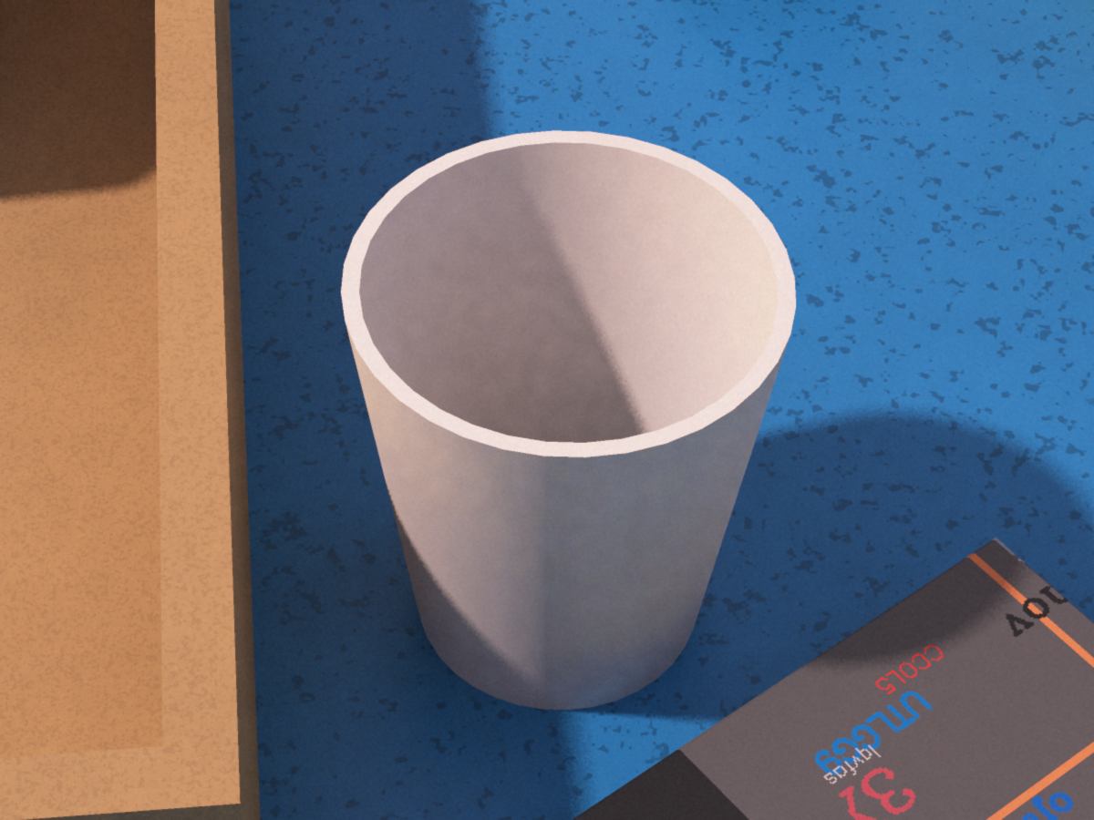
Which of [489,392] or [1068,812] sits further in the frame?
[489,392]

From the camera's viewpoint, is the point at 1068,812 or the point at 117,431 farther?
the point at 117,431

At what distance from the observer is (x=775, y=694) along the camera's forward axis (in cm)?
47.8

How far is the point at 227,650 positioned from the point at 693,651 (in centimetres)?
12.2

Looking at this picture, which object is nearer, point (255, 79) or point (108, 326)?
point (108, 326)

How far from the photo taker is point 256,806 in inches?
18.60

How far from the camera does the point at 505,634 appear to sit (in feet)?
1.589

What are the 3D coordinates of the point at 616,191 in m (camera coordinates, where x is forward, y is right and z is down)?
(0.488, 0.012, -0.039)

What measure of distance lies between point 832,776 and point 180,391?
12.8cm

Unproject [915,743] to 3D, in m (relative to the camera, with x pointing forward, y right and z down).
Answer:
(0.472, 0.063, 0.057)

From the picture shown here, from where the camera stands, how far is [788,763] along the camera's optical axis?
46.9 centimetres

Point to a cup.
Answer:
(567, 348)

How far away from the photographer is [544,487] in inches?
17.38

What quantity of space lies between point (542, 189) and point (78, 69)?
0.168 metres

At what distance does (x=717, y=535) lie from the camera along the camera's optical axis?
0.482 meters

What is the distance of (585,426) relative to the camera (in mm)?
524

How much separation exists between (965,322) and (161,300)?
18.5 centimetres

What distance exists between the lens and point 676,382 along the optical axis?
0.506 meters
